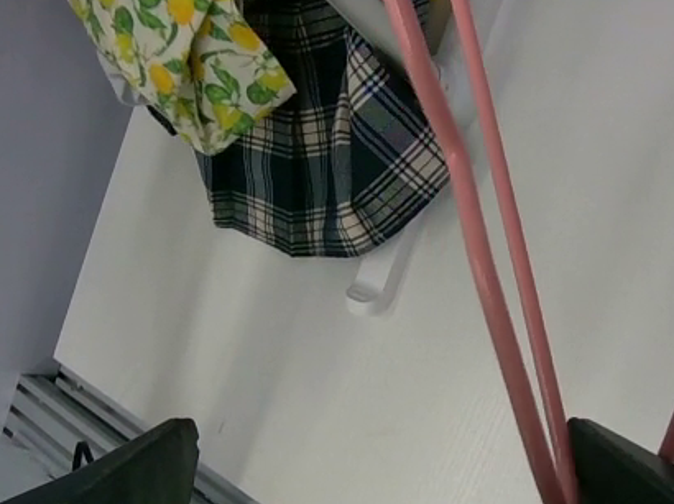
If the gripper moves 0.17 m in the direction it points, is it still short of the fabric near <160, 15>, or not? Yes.
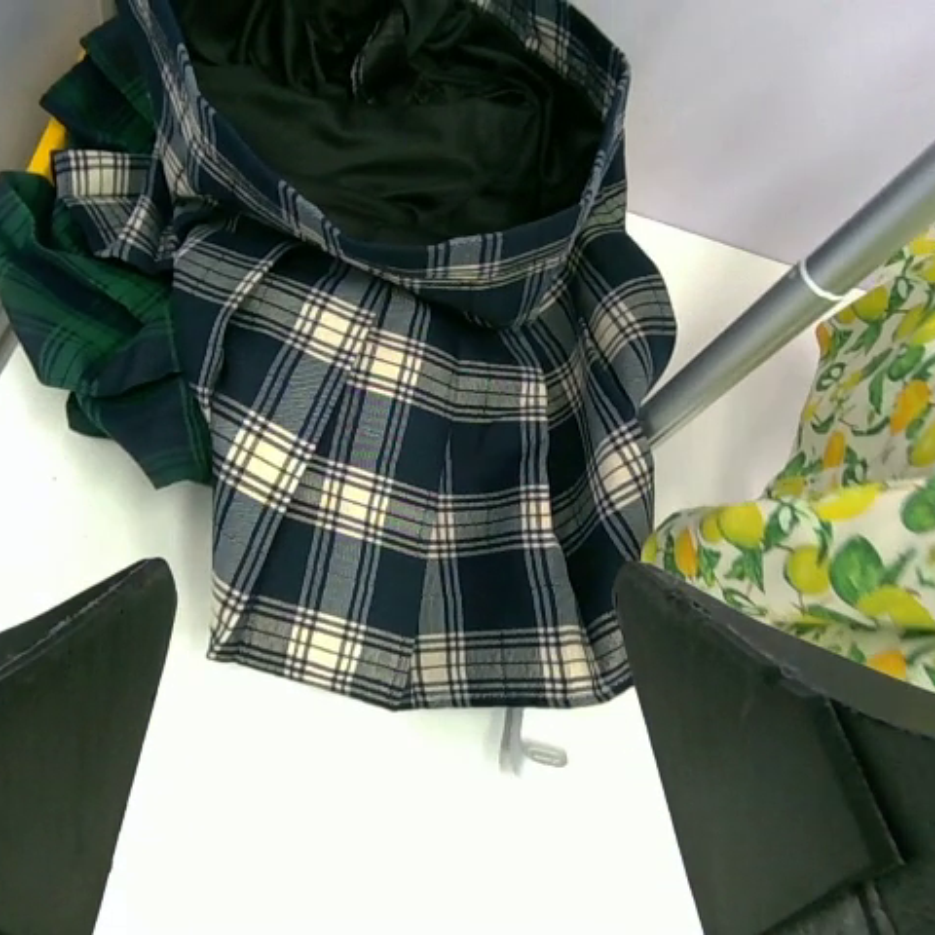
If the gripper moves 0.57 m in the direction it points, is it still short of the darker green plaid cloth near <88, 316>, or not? No.
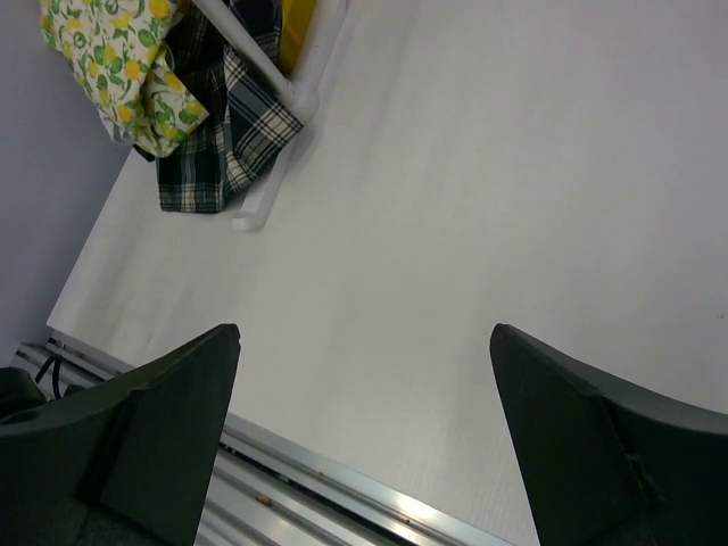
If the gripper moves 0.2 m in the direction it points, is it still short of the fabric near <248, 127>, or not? Yes.
